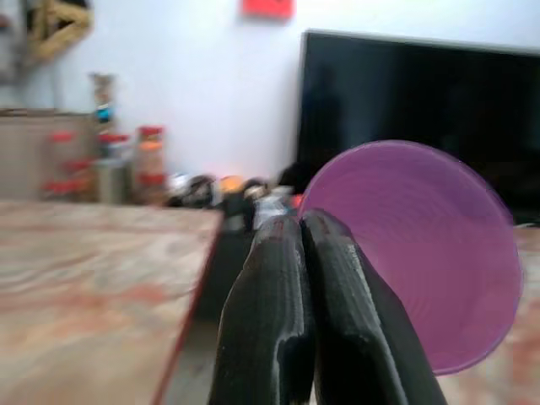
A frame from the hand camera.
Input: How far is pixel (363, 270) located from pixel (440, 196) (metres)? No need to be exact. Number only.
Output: 0.09
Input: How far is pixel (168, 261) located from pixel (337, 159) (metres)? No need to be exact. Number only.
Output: 0.46
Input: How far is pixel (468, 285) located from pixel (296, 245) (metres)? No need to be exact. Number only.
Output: 0.09
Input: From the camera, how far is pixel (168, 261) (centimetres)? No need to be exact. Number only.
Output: 53
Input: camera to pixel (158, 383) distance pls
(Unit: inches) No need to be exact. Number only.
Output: 12
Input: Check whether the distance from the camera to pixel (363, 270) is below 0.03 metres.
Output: No.
